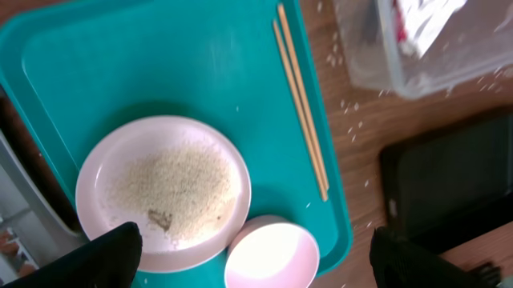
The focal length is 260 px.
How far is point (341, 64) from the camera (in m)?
0.332
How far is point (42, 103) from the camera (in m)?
0.258
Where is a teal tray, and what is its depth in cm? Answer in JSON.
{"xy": [111, 62], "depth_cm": 26.6}
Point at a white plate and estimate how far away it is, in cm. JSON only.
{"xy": [150, 134], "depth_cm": 28.1}
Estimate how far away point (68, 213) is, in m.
0.283
